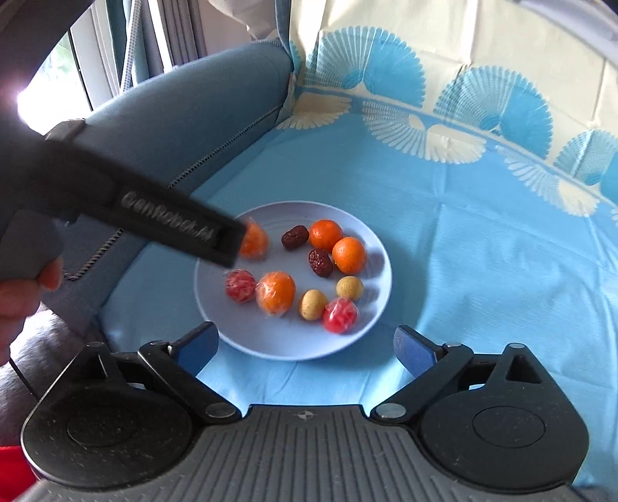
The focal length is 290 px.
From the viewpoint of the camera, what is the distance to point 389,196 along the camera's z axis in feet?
1.261

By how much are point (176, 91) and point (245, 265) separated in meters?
0.284

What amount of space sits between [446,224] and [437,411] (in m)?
0.342

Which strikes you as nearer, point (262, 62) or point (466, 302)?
point (466, 302)

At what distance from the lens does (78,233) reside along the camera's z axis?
0.783ft

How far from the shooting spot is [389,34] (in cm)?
42.7

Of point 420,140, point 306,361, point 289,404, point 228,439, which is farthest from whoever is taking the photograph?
point 420,140

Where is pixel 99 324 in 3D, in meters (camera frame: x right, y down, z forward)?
(-0.223, 0.070, 0.247)

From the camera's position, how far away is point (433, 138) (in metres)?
0.485

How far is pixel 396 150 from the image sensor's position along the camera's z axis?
46.0 centimetres

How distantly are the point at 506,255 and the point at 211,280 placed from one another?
0.356 m

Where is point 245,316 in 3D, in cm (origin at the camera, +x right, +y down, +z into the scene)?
(-5.7, 5.4, 26.4)

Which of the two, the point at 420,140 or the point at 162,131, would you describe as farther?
the point at 420,140

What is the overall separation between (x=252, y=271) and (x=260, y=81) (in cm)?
38.3

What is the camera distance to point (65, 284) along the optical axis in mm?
217

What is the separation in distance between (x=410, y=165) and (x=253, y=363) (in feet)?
1.237

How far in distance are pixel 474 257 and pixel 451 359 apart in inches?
11.08

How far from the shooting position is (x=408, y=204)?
14.71 inches

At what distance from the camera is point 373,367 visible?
23.5cm

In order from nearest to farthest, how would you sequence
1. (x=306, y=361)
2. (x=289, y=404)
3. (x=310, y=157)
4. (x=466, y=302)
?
1. (x=289, y=404)
2. (x=306, y=361)
3. (x=466, y=302)
4. (x=310, y=157)

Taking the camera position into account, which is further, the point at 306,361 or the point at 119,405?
the point at 306,361

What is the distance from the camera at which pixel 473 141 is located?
473 millimetres

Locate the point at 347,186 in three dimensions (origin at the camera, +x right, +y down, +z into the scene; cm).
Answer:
(5.7, -10.3, 39.9)
